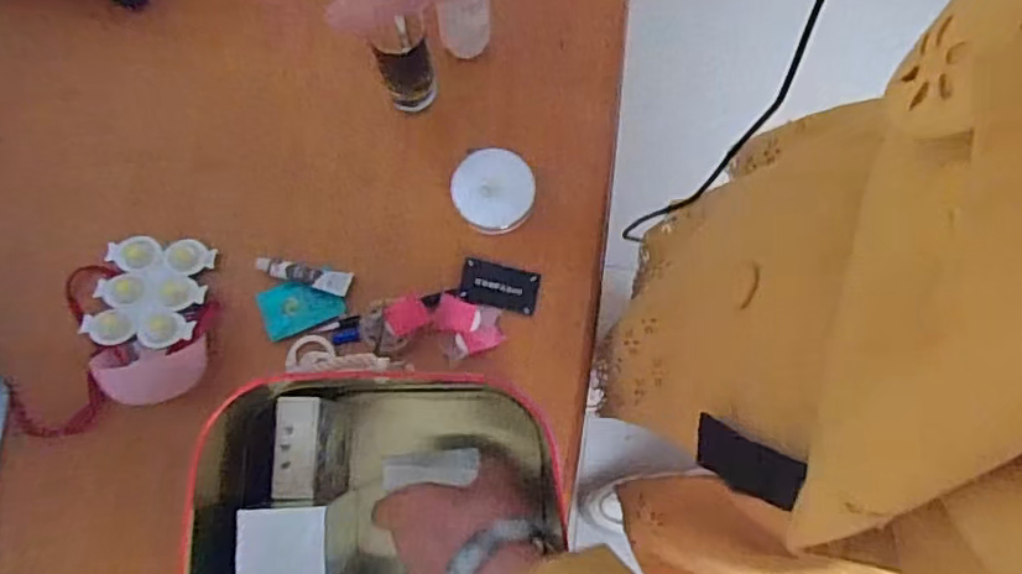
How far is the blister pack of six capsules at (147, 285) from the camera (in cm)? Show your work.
Edge pixels: (79, 331), (217, 251)
True size ≈ 14.0 cm
Size in the image = √((217 − 79)² + (331 − 251)²) = 160 px
Focal length ≈ 750 px
Distance = focal length × true size ÷ size in the image = 750 × 14.0 ÷ 160 = 65.6 cm
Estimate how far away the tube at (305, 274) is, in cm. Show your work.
Edge pixels: (255, 266), (352, 286)
True size ≈ 8.6 cm
Size in the image = √((352 − 255)² + (286 − 266)²) = 99 px
Distance = focal length × true size ÷ size in the image = 750 × 8.6 ÷ 99 = 65.2 cm
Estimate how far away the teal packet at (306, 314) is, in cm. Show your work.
Edge pixels: (264, 329), (344, 298)
True size ≈ 7.6 cm
Size in the image = √((344 − 264)² + (329 − 298)²) = 86 px
Distance = focal length × true size ÷ size in the image = 750 × 7.6 ÷ 86 = 66.3 cm
